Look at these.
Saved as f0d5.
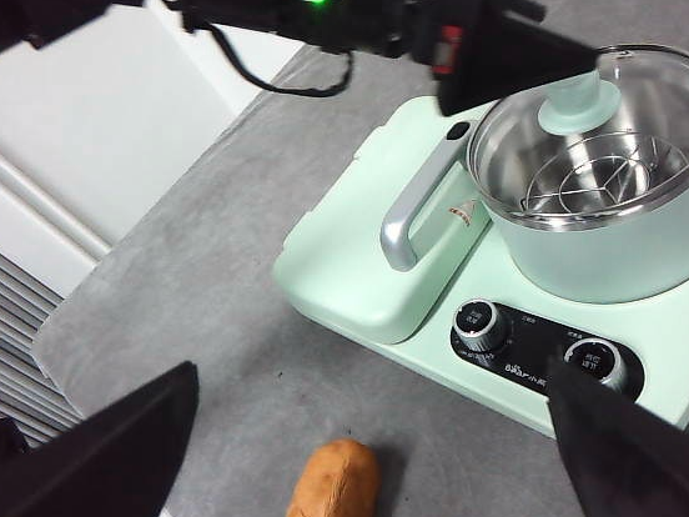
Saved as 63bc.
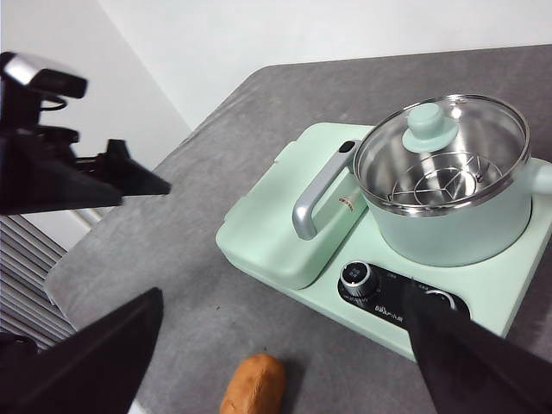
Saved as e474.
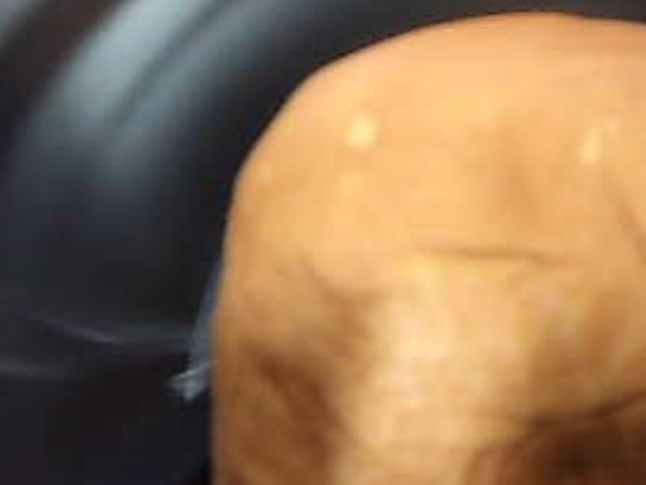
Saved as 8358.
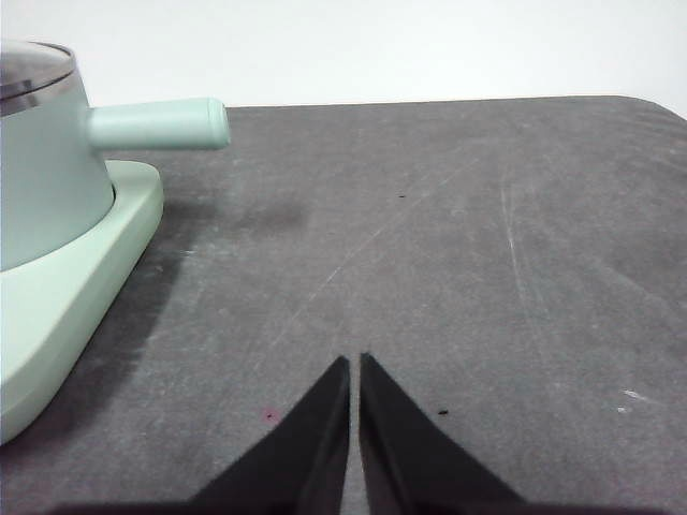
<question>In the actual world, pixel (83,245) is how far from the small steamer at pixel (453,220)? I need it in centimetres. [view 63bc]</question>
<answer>78.3 cm</answer>
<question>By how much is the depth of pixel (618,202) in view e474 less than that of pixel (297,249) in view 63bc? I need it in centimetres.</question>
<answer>36.6 cm</answer>
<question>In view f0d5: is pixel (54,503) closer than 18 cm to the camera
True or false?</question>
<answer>true</answer>
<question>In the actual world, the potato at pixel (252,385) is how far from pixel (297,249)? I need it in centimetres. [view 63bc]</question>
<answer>14.8 cm</answer>
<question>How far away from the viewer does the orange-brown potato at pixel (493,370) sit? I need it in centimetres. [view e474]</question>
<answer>7.4 cm</answer>
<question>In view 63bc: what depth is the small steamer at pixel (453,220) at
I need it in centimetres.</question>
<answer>33.1 cm</answer>
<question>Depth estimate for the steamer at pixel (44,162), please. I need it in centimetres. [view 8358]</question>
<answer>26.4 cm</answer>
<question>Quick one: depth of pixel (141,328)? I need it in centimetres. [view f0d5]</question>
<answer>73.4 cm</answer>
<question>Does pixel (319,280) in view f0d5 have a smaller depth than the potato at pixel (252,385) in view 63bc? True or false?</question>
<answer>false</answer>
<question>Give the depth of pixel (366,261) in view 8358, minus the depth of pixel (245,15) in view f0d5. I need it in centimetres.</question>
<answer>7.0 cm</answer>
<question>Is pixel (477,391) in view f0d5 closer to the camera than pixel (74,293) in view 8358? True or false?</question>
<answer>false</answer>
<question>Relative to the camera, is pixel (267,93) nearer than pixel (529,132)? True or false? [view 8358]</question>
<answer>false</answer>
